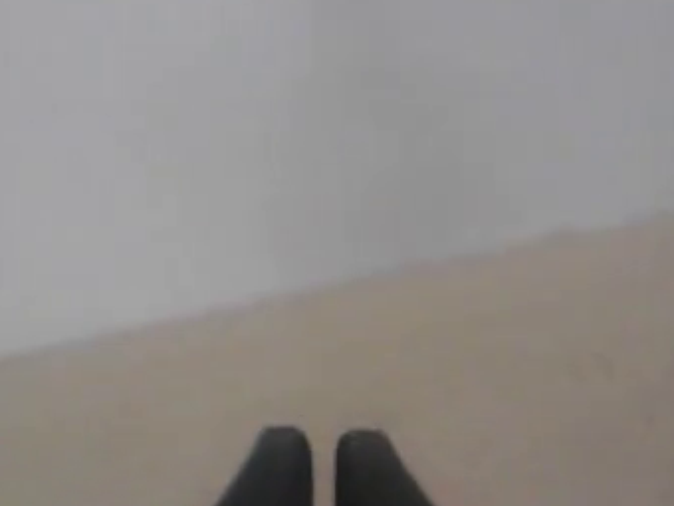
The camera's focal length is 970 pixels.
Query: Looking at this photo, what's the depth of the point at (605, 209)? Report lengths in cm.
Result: 58.4 centimetres
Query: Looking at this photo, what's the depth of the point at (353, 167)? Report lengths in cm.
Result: 52.4 centimetres
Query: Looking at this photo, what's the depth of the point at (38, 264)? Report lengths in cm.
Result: 52.5 centimetres
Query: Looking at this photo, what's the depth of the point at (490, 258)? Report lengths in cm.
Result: 60.2 centimetres
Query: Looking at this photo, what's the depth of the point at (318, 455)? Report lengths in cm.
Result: 10.6 centimetres
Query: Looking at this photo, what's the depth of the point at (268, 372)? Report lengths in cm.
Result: 55.7 centimetres
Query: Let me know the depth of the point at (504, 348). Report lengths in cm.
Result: 55.2 centimetres
